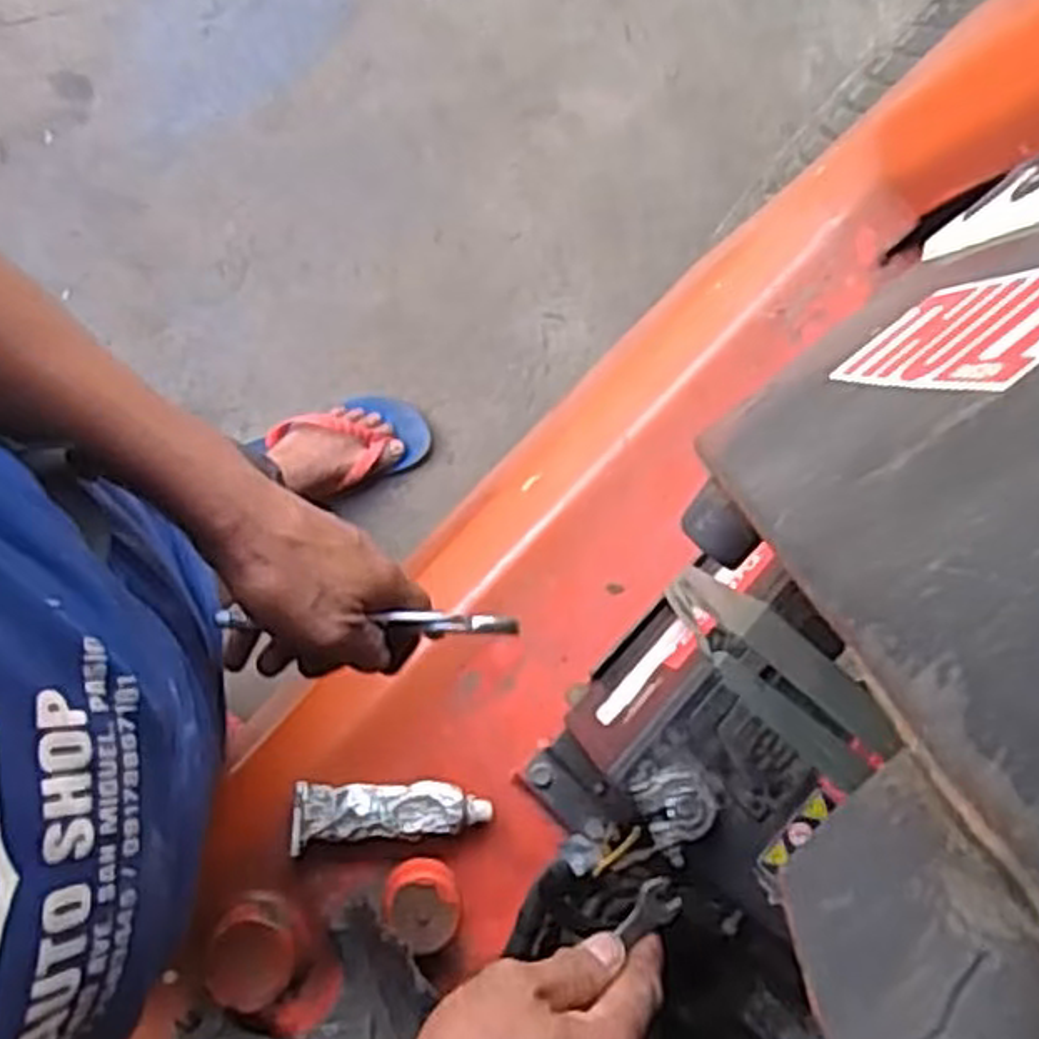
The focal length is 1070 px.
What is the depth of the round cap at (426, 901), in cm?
69.7
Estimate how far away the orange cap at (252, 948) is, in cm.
69.1
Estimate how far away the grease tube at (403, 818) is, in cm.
72.1
